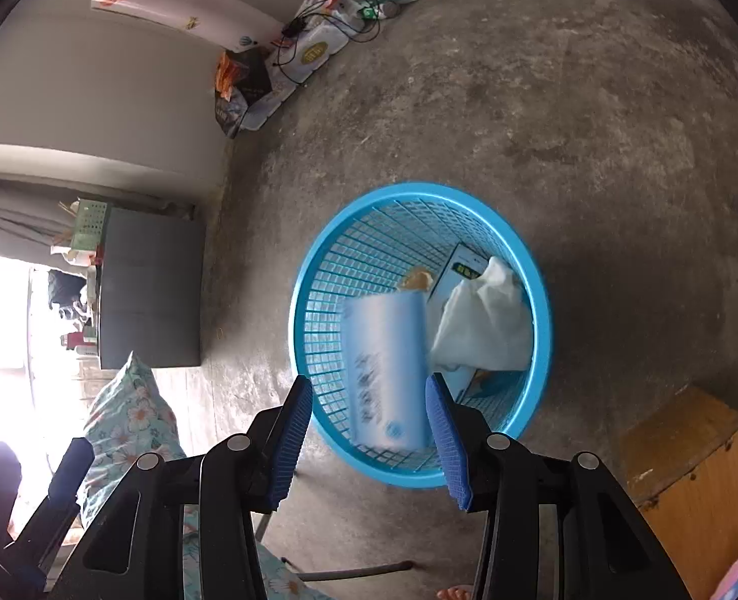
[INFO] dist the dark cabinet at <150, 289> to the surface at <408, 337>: 104.1 centimeters
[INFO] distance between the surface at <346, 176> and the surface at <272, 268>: 29.2 centimeters
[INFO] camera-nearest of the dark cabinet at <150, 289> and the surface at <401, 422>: The surface at <401, 422>
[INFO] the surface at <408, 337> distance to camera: 22.8 centimeters
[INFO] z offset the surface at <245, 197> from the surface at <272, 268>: 13.8 centimeters
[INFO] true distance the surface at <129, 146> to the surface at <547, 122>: 115.8 centimeters
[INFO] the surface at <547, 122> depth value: 34.9 centimeters
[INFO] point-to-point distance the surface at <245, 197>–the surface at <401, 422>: 87.0 centimeters
